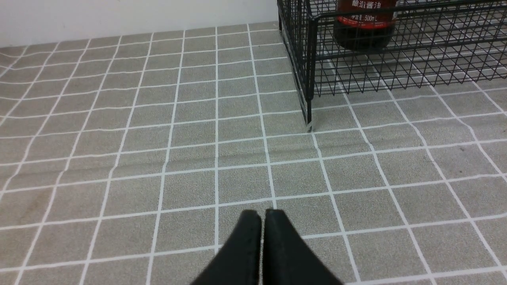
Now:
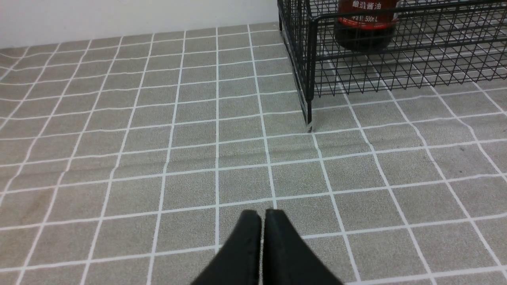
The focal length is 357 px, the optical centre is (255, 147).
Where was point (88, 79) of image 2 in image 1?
[87, 78]
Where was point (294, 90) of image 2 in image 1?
[294, 90]
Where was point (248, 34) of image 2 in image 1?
[248, 34]
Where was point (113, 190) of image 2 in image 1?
[112, 189]
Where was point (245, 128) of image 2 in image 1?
[245, 128]
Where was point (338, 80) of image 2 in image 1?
[338, 80]
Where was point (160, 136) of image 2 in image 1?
[159, 136]
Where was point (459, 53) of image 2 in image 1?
[459, 52]
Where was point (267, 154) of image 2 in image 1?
[267, 154]
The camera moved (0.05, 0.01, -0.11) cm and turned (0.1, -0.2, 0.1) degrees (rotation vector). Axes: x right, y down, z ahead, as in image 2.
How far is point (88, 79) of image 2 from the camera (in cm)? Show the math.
Same point in image 1: (87, 78)
Lens distortion: small
Corrected for the turn = (87, 78) rotated by (-0.1, 0.2, -0.1) degrees = (88, 79)
Disparity in x = 88 − 88 = 0 px, too small to triangulate
Depth by eye ≈ 47.5 cm
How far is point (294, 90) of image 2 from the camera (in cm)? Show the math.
Same point in image 1: (294, 90)
Lens distortion: small
Corrected for the turn = (294, 90) rotated by (-0.1, 0.2, -0.1) degrees = (295, 91)
Disparity in x = 295 − 294 = 1 px, too small to triangulate
Depth by eye ≈ 41.4 cm
